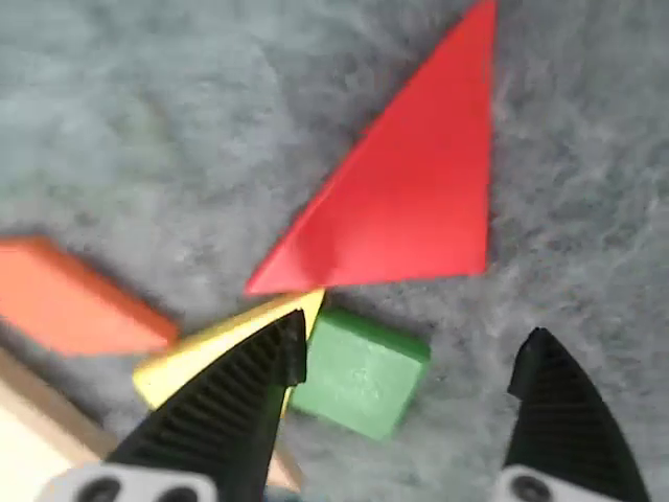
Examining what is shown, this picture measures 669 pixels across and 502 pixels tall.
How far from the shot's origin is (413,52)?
0.11 metres

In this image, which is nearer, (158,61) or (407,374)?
(158,61)

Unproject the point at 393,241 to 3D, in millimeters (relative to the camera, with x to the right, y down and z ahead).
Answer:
(18, -1, 132)

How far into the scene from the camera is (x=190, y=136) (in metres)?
0.12

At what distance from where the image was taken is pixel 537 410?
0.298ft

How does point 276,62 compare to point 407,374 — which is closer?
point 276,62

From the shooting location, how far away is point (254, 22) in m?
0.11

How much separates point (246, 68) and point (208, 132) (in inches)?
0.76

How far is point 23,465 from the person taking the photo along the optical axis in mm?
182

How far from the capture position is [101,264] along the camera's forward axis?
0.14 m

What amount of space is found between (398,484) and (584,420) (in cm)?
10.6

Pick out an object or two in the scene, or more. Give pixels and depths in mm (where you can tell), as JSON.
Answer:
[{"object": "green square", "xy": [362, 383], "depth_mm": 147}, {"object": "orange parallelogram", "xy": [72, 298], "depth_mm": 142}, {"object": "yellow triangle", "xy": [225, 340]}, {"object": "red triangle", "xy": [412, 220], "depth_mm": 129}]

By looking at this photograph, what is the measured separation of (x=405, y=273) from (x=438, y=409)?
0.05 m

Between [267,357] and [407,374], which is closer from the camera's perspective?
[267,357]

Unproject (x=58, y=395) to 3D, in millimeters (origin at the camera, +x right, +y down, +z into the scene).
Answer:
(-94, 52, 165)

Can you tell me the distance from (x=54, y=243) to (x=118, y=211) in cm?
2.4

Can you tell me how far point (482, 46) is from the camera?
0.11 metres

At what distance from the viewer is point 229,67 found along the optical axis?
117 millimetres
